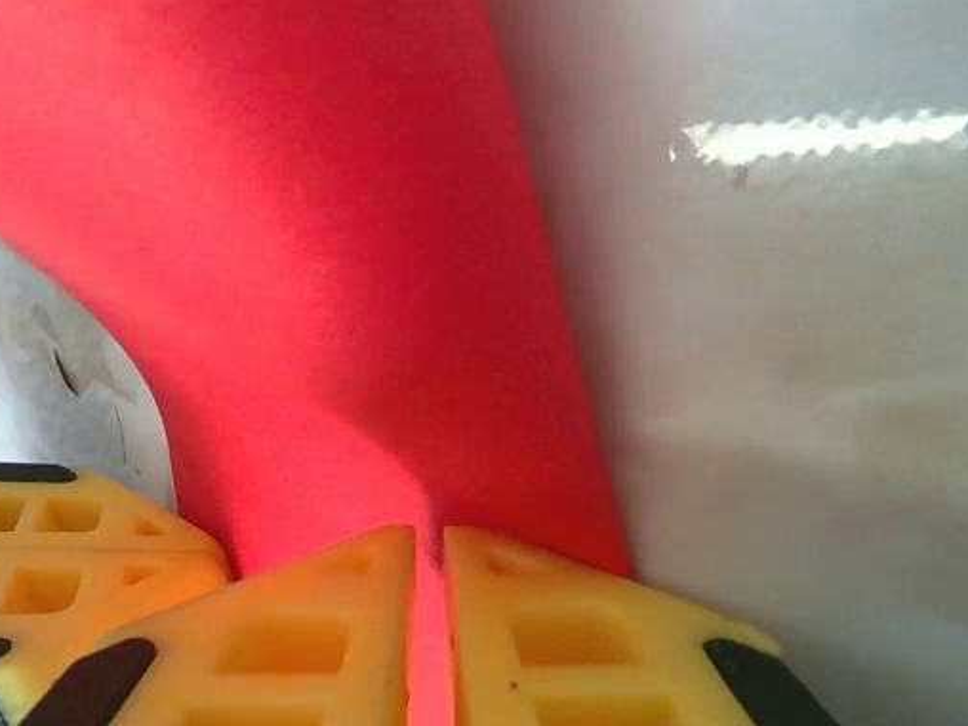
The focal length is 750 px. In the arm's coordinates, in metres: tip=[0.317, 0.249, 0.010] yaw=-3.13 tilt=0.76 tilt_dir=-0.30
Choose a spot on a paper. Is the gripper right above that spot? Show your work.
Paper: at (279, 212)
Spot straight below the gripper: (434, 559)
Gap right in the image ≈ -0.014 m
Gap up in the image ≈ 0.043 m
Image right, in the arm's axes = (cos(yaw), sin(yaw)) = (cos(-3.13), sin(-3.13)) = (-1.000, -0.012)
Image up, in the arm's axes = (-sin(yaw), cos(yaw)) = (0.012, -1.000)
Move = gap right × image right + gap up × image up = -0.014 × (-1.000, -0.012) + 0.043 × (0.012, -1.000) = (0.015, -0.043) m
Target = tip + move = (0.317, 0.249) + (0.015, -0.043) = (0.332, 0.206) m
Length of the move = √(0.015² + (-0.043)²) = 0.046 m
Lined up (within 0.02 m)? 0.046 ≥ 0.02, so no
